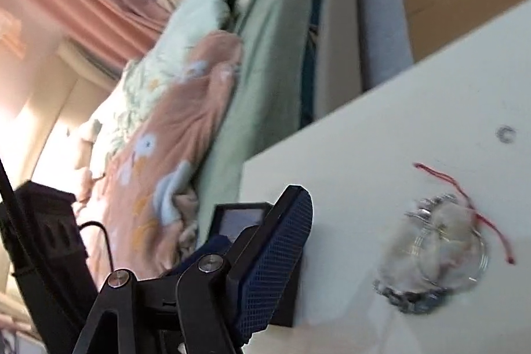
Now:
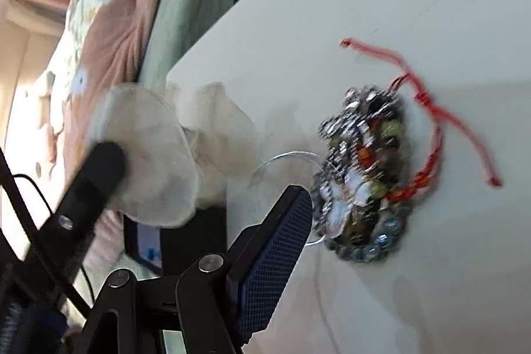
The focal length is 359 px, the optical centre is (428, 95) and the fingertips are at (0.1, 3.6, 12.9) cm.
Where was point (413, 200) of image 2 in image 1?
[458, 275]
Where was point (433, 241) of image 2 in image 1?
[470, 304]
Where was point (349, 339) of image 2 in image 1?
out of view
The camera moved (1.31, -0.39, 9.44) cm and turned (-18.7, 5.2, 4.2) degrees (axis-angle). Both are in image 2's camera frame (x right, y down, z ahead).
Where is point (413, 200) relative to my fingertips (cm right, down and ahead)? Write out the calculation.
In image 1: (458, 275)
Lens distortion: too large to triangulate
Estimated depth ≈ 16.5 cm
Right of the camera ≈ -0.7 cm
Down from the camera ≈ 5.0 cm
From the fingertips = (right, down, depth) - fingertips = (-0.7, 5.0, 16.5) - (0.1, 3.6, 12.9) = (-0.8, 1.4, 3.6) cm
Would closing now pinch that exact spot? no
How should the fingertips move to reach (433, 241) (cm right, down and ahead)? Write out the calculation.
In image 1: (470, 304)
Lens distortion: too large to triangulate
Estimated depth ≈ 15.5 cm
Right of the camera ≈ 0.3 cm
Down from the camera ≈ 6.7 cm
From the fingertips = (right, down, depth) - fingertips = (0.3, 6.7, 15.5) - (0.1, 3.6, 12.9) = (0.2, 3.1, 2.6) cm
Would closing now pinch that exact spot? no
